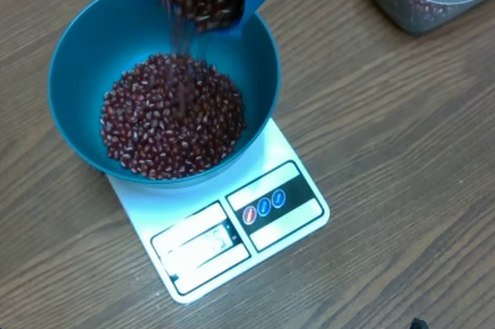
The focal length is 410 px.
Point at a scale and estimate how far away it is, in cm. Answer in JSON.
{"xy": [213, 225], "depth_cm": 34.2}
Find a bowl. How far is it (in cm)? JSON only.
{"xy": [118, 31], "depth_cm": 33.3}
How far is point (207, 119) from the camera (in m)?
0.33
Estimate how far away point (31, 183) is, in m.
0.38
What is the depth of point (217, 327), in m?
0.34
